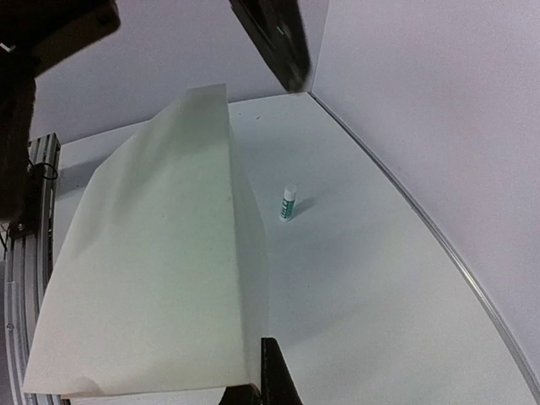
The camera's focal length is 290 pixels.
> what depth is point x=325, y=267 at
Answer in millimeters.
466 mm.
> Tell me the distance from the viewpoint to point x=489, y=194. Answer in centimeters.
The camera is 41.9 cm from point x=489, y=194.
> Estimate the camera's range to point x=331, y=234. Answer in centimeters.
It's about 50.8 cm away.
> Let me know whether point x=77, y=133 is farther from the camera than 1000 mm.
no
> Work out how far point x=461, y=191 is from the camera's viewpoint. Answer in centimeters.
Approximately 48.0 cm.
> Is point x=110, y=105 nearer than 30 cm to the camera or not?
no
